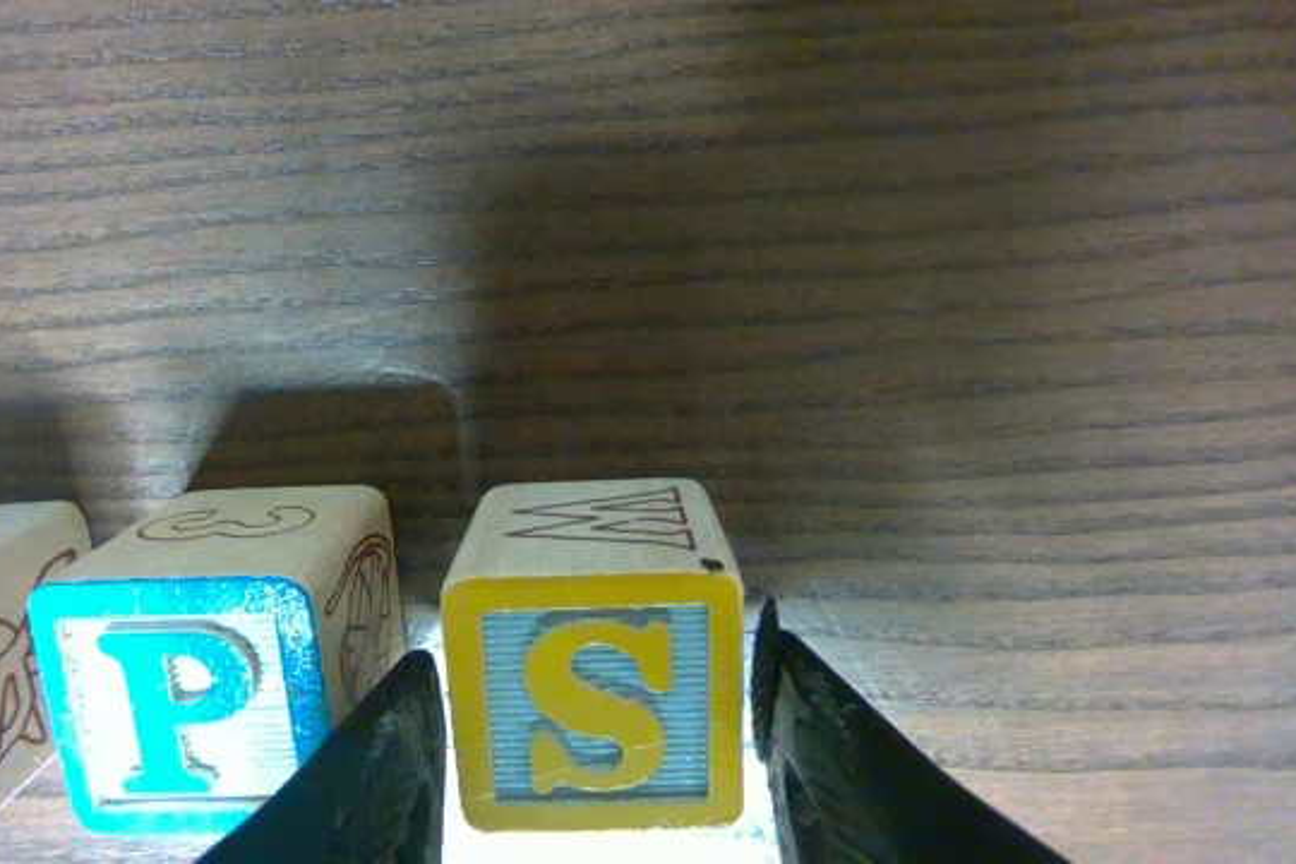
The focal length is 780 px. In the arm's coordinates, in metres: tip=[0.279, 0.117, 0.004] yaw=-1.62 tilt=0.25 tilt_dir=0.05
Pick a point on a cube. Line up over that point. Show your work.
Cube: pixel (219, 627)
Where the gripper would land: (581, 714)
Offset right in the image ≈ -0.036 m
Offset up in the image ≈ 0.017 m
Image right, in the arm's axes = (cos(yaw), sin(yaw)) = (cos(-1.62), sin(-1.62)) = (-0.049, -0.999)
Image up, in the arm's axes = (-sin(yaw), cos(yaw)) = (0.999, -0.049)
Move = offset right · image right + offset up · image up = -0.036 · (-0.049, -0.999) + 0.017 · (0.999, -0.049) = (0.019, 0.035) m
Goal = tip + move = (0.279, 0.117) + (0.019, 0.035) = (0.298, 0.152) m
Distance to move = √(0.019² + 0.035²) = 0.040 m
Lined up before moving (within 0.02 m)? 0.040 ≥ 0.02, so no
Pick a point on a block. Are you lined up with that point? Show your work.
Block: pixel (594, 625)
Where the gripper would land: (581, 714)
Offset right in the image ≈ 0.001 m
Offset up in the image ≈ 0.019 m
Image right, in the arm's axes = (cos(yaw), sin(yaw)) = (cos(-1.62), sin(-1.62)) = (-0.049, -0.999)
Image up, in the arm's axes = (-sin(yaw), cos(yaw)) = (0.999, -0.049)
Move = offset right · image right + offset up · image up = 0.001 · (-0.049, -0.999) + 0.019 · (0.999, -0.049) = (0.019, -0.002) m
Goal = tip + move = (0.279, 0.117) + (0.019, -0.002) = (0.298, 0.115) m
Distance to move = √(0.019² + (-0.002)²) = 0.019 m
Lined up (within 0.02 m)? 0.019 < 0.02, so yes
